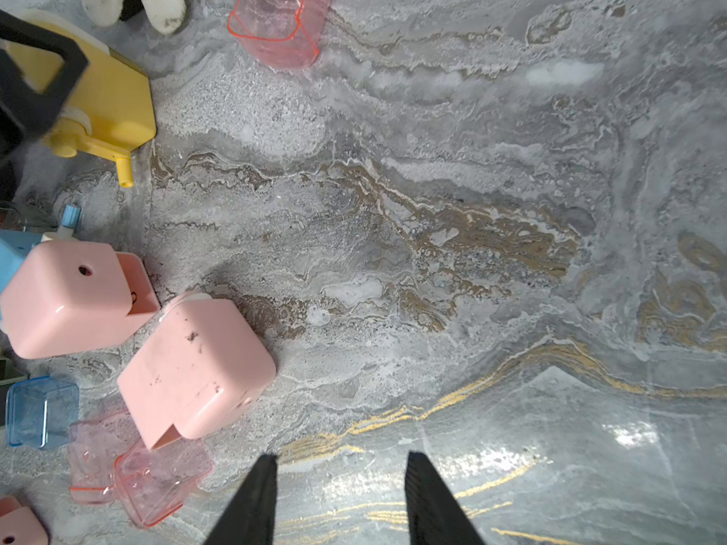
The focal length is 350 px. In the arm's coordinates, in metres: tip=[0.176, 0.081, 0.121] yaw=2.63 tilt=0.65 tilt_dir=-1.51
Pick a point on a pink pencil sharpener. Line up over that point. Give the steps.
Pink pencil sharpener: pixel (202, 368)
Going straight down, the gripper lands at: (423, 385)
Offset right in the image ~ -0.114 m
Offset up in the image ~ 0.008 m
Image right, in the arm's axes = (cos(yaw), sin(yaw)) = (cos(2.63), sin(2.63)) = (-0.872, 0.490)
Image up, in the arm's axes = (-sin(yaw), cos(yaw)) = (-0.490, -0.872)
Move = offset right * image right + offset up * image up = -0.114 * (-0.872, 0.490) + 0.008 * (-0.490, -0.872) = (0.095, -0.063) m
Target = tip + move = (0.176, 0.081) + (0.095, -0.063) = (0.271, 0.018) m
Length of the move = sqrt(0.095**2 + (-0.063)**2) = 0.114 m
Lined up already (within 0.02 m)? 0.114 >= 0.02, so no
